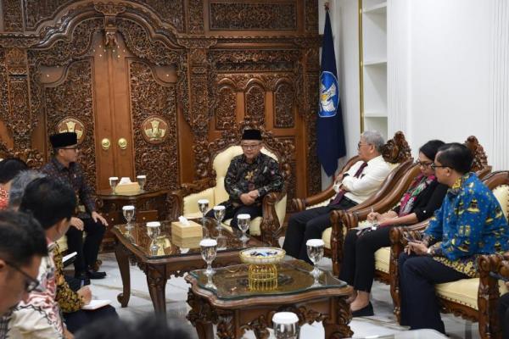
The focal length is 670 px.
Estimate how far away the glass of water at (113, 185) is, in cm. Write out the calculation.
Endpoints: (114, 176), (114, 193)
Physical size ≈ 14.3 cm
Size in pixels = 193 - 176 = 17 px
Distance from the camera = focal length · physical size / size in pixels = 670 · 14.3 / 17 = 563.6 cm
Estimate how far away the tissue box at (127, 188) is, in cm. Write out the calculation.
Endpoints: (114, 190), (139, 187)
Physical size ≈ 21.2 cm
Size in pixels = √((139 - 114)² + (190 - 187)²) = 25 px
Distance from the camera = focal length · physical size / size in pixels = 670 · 21.2 / 25 = 568.2 cm
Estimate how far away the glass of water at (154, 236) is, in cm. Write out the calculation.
Endpoints: (153, 221), (153, 255)
Physical size ≈ 21.4 cm
Size in pixels = 255 - 221 = 34 px
Distance from the camera = focal length · physical size / size in pixels = 670 · 21.4 / 34 = 421.7 cm
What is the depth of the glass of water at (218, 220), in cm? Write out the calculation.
Endpoints: (218, 205), (218, 236)
Physical size ≈ 20.7 cm
Size in pixels = 236 - 205 = 31 px
Distance from the camera = focal length · physical size / size in pixels = 670 · 20.7 / 31 = 447.4 cm
